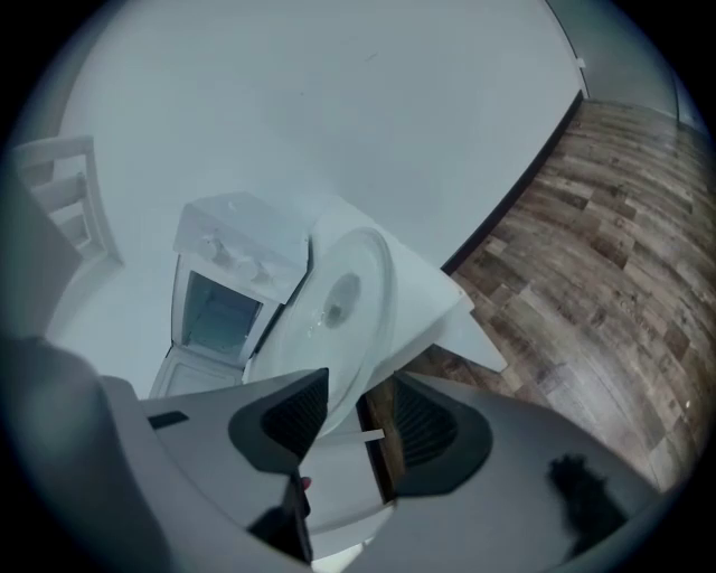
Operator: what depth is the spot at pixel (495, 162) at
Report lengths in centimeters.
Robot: 58.8cm
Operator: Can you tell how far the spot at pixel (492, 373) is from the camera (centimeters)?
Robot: 52.7cm
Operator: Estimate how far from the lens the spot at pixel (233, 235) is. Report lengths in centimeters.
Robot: 22.9cm
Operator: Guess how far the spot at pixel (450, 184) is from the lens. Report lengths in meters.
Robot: 0.623m
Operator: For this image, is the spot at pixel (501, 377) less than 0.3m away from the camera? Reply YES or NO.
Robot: NO
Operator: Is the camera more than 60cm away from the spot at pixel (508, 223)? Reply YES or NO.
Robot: YES
